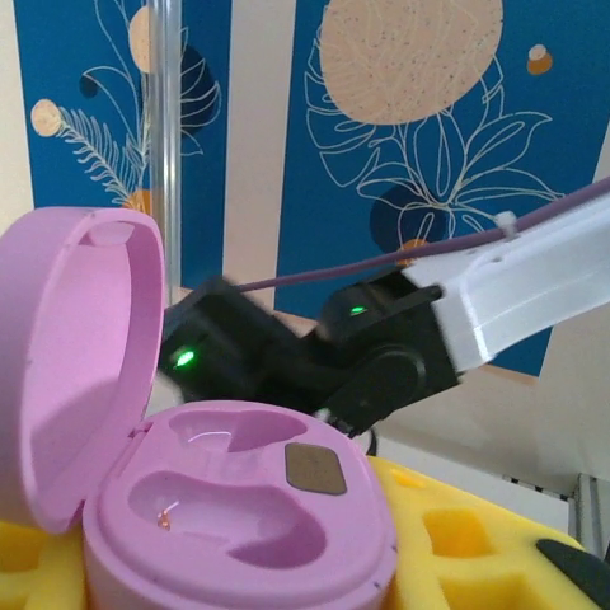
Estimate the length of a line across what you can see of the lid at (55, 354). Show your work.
Actual span ≈ 3.7 cm
Edges: (17, 521), (89, 209)
Span in pixels = √((89 − 17)² + (521 − 209)²) = 320 px
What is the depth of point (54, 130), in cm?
71.9
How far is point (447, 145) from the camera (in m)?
0.673
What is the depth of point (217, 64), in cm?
82.1
